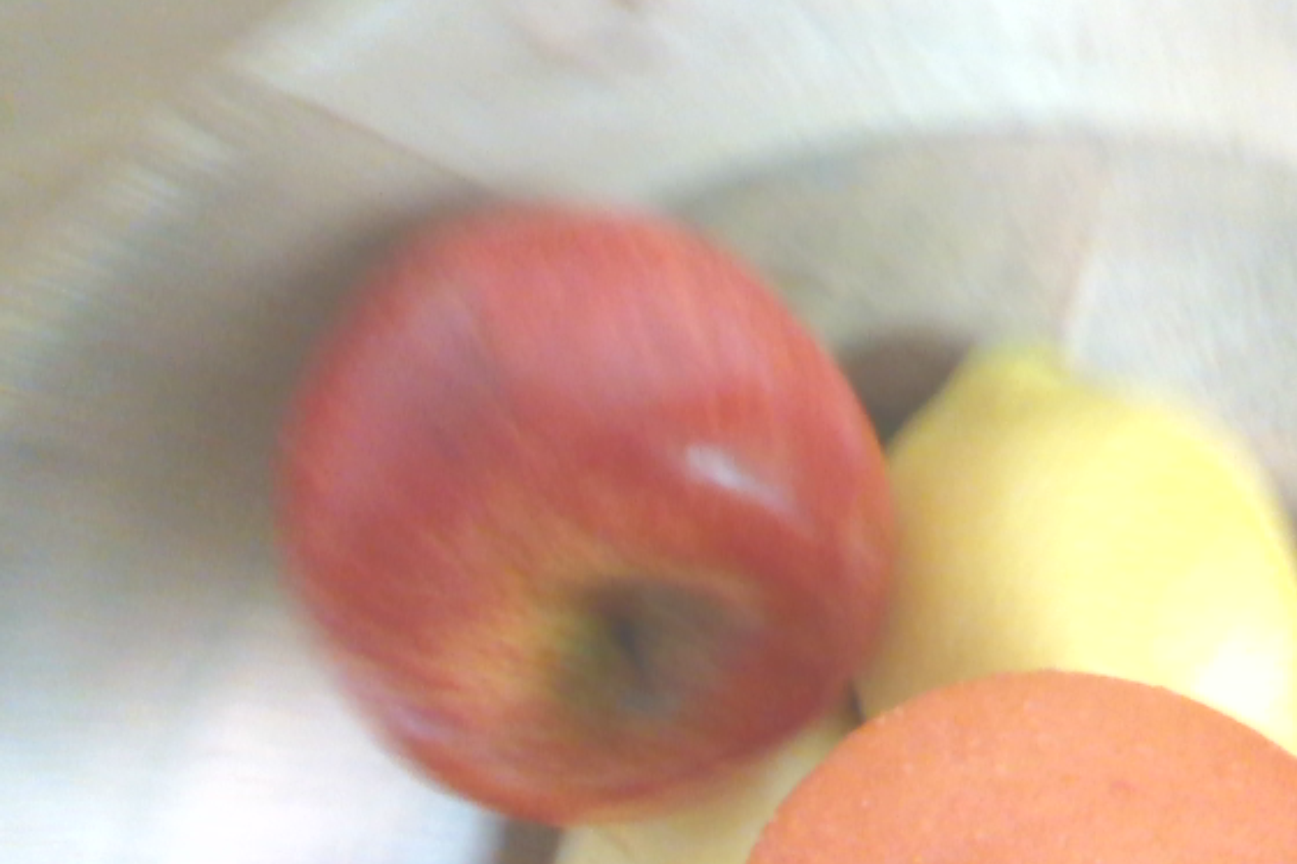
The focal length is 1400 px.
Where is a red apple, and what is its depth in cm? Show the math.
Position in the image: (589, 529)
Endpoints: (324, 633), (834, 364)
Apparent span = √((834 - 324)² + (633 - 364)²) = 577 px
Real span ≈ 7.1 cm
Distance from the camera = focal length × real span / apparent span = 1400 × 7.1 / 577 = 17.2 cm
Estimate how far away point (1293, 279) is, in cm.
20.8
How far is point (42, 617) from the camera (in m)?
0.19
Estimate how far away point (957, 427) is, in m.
0.20
